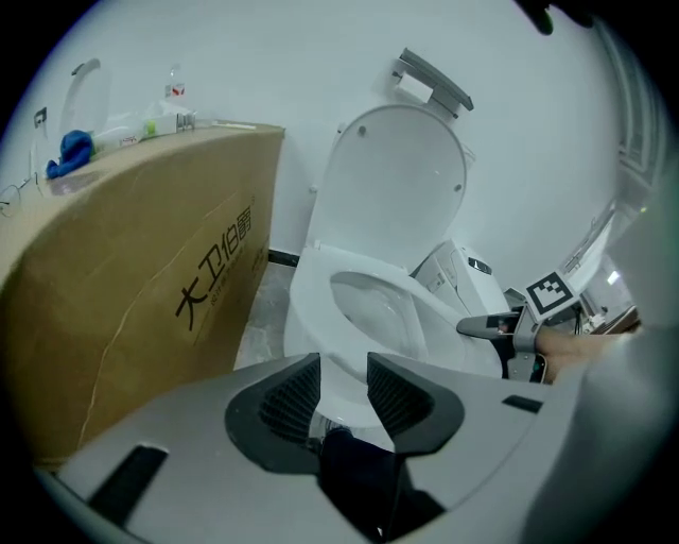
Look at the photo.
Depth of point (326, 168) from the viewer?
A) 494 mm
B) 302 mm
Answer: B)
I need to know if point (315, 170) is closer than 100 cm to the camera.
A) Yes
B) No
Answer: A)
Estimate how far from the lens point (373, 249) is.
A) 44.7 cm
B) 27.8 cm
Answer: A)
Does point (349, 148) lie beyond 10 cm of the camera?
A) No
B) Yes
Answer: B)
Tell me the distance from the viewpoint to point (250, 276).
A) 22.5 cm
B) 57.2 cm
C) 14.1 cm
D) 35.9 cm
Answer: B)
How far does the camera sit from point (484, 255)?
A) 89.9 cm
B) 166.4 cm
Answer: A)
